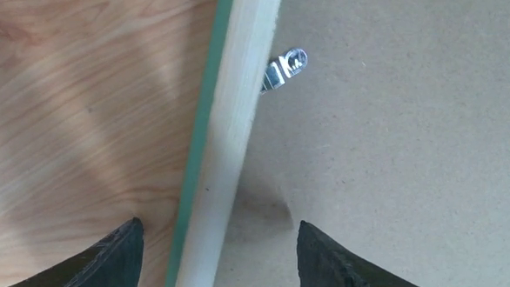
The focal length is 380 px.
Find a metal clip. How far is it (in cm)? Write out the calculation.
Location: (288, 63)
Edge pixels: (263, 83), (304, 51)
Span in the image = √((304 - 263)² + (83 - 51)²) = 52 px
True span ≈ 1.9 cm
Depth = focal length · true span / span in the image = 380 · 1.9 / 52 = 13.9 cm
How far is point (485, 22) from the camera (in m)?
0.143
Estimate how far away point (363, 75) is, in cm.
14.3
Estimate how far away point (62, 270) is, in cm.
9.2
